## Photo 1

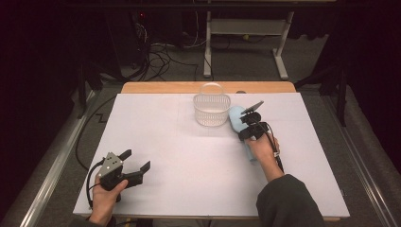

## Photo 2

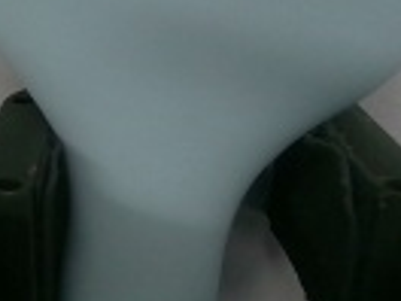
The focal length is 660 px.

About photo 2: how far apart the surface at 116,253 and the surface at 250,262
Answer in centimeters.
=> 3.7
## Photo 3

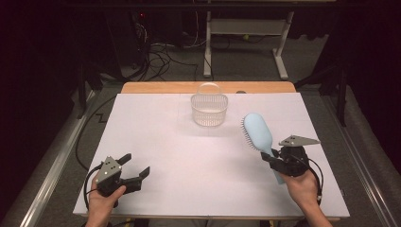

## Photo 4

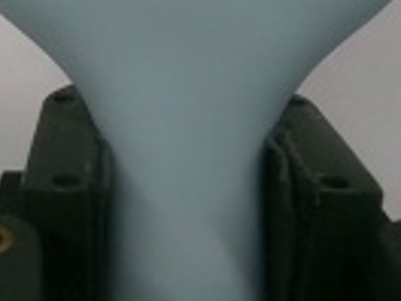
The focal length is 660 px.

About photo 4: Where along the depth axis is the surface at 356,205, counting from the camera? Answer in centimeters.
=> 7.4
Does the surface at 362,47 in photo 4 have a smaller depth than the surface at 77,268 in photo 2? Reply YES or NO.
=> NO
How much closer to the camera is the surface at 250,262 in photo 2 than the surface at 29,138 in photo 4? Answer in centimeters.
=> 8.1
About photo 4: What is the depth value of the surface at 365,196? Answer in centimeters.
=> 7.4
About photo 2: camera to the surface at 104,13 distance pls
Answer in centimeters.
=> 7.7
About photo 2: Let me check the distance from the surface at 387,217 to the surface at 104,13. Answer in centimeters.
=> 3.9
